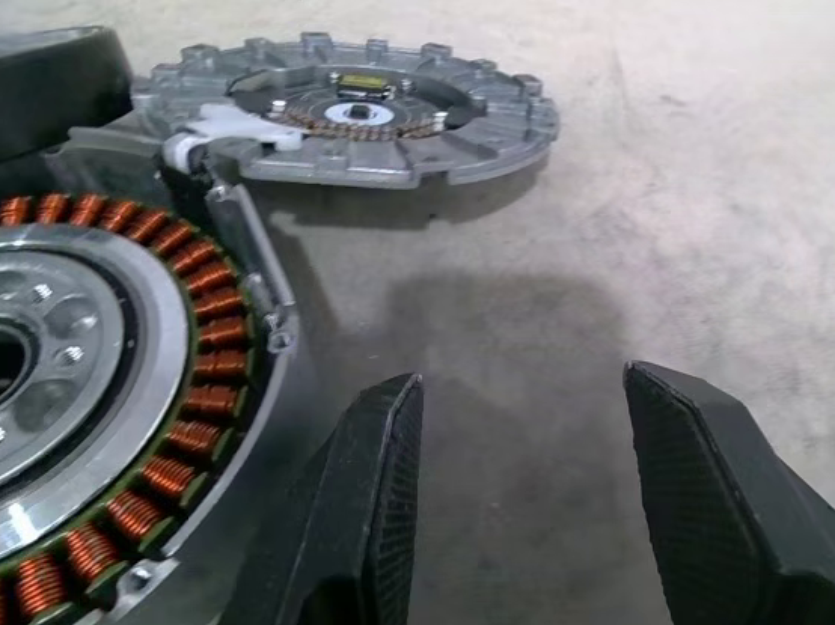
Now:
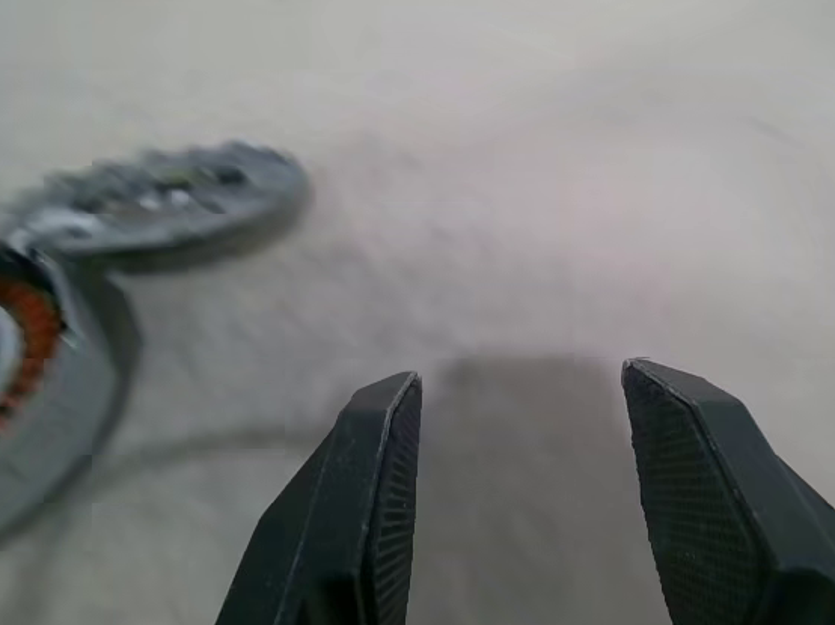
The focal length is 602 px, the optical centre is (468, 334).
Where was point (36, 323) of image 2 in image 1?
[212, 290]
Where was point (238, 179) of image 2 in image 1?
[457, 98]
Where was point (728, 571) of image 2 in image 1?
on the gripper
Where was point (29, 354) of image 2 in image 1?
[208, 346]
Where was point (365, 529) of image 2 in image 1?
on the gripper
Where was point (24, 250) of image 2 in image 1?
[187, 167]
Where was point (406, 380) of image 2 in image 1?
on the gripper
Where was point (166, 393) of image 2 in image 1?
hidden
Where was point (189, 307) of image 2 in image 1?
[398, 280]
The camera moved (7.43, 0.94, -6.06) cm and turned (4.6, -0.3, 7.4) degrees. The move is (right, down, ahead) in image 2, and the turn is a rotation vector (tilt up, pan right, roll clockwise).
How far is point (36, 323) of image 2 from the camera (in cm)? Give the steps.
In image 1: (212, 290)
Lens distortion: small
Corrected for the turn = (212, 290) rotated by (-4.6, 0.3, -7.4) degrees = (215, 371)
Disparity in x = 215 − 36 = 179 px
Pixels from centre = 215 − 468 = -253 px
Depth = (focal length × move right − pixels from centre × move ahead) / disparity = (602 × 7.43 − (-253) × (-6.06)) / 179 = (4472.86 − 1533.18) / 179 = 2939.68 / 179 = 16.4 cm
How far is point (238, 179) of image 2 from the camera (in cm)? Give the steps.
In image 1: (457, 98)
Lens distortion: small
Corrected for the turn = (457, 98) rotated by (-4.6, 0.3, -7.4) degrees = (434, 155)
Disparity in x = 434 − 238 = 196 px
Pixels from centre = 434 − 468 = -34 px
Depth = (focal length × move right − pixels from centre × move ahead) / disparity = (602 × 7.43 − (-34) × (-6.06)) / 196 = (4472.86 − 206.04) / 196 = 4266.82 / 196 = 21.8 cm
